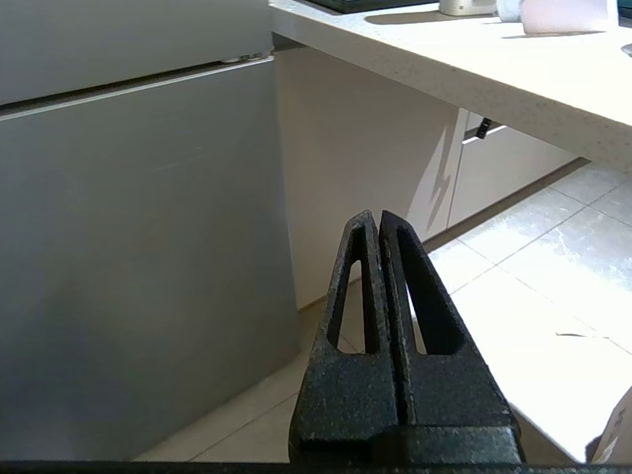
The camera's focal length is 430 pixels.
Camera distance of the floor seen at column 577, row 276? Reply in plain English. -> The camera is 55.0 inches from the floor seen at column 577, row 276.
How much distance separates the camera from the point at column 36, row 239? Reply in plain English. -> The camera is 23.0 inches from the point at column 36, row 239.
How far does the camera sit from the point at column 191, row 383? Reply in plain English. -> It's about 36.4 inches away.
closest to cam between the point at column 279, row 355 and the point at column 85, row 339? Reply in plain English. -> The point at column 85, row 339 is nearer the lens.
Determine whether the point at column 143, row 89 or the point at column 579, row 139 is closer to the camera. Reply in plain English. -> Should be the point at column 579, row 139.
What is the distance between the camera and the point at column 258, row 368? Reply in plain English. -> Roughly 41.3 inches from the viewpoint.
